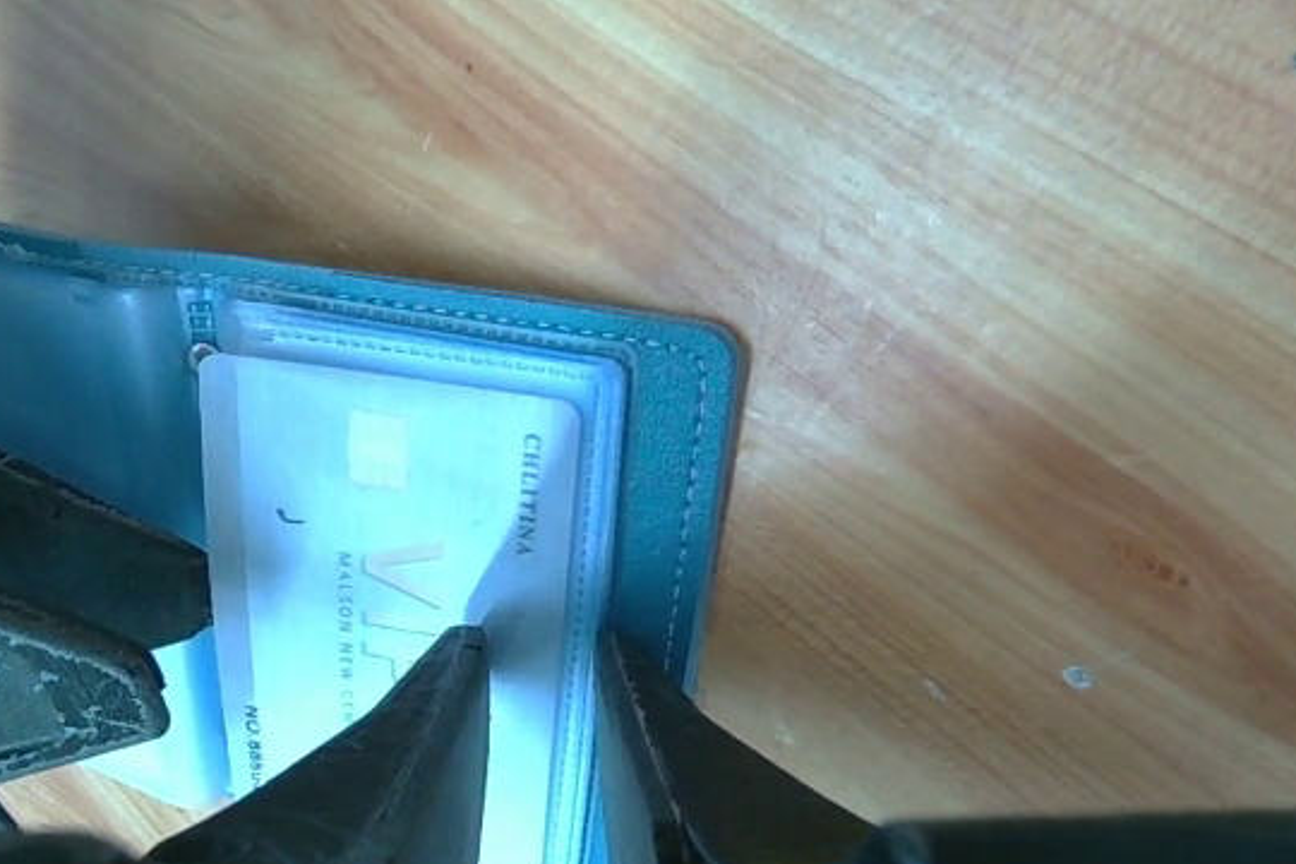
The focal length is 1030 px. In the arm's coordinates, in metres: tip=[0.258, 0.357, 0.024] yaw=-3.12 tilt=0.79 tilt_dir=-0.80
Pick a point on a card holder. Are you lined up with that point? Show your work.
Card holder: at (44, 330)
Spot straight below the gripper: (522, 647)
Gap right in the picture ≈ -0.074 m
Gap up in the picture ≈ 0.044 m
Picture right, in the arm's axes = (cos(yaw), sin(yaw)) = (cos(-3.12), sin(-3.12)) = (-1.000, -0.022)
Picture up, in the arm's axes = (-sin(yaw), cos(yaw)) = (0.022, -1.000)
Move = gap right × picture right + gap up × picture up = -0.074 × (-1.000, -0.022) + 0.044 × (0.022, -1.000) = (0.075, -0.042) m
Target = tip + move = (0.258, 0.357) + (0.075, -0.042) = (0.333, 0.315) m
Distance to move = √(0.075² + (-0.042)²) = 0.086 m
Lined up (within 0.02 m)? 0.086 ≥ 0.02, so no
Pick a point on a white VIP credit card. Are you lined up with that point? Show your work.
White VIP credit card: at (397, 486)
Spot straight below the gripper: (522, 647)
Gap right in the picture ≈ -0.019 m
Gap up in the picture ≈ 0.022 m
Picture right, in the arm's axes = (cos(yaw), sin(yaw)) = (cos(-3.12), sin(-3.12)) = (-1.000, -0.022)
Picture up, in the arm's axes = (-sin(yaw), cos(yaw)) = (0.022, -1.000)
Move = gap right × picture right + gap up × picture up = -0.019 × (-1.000, -0.022) + 0.022 × (0.022, -1.000) = (0.019, -0.022) m
Target = tip + move = (0.258, 0.357) + (0.019, -0.022) = (0.277, 0.335) m
Distance to move = √(0.019² + (-0.022)²) = 0.029 m
Lined up (within 0.02 m)? 0.029 ≥ 0.02, so no
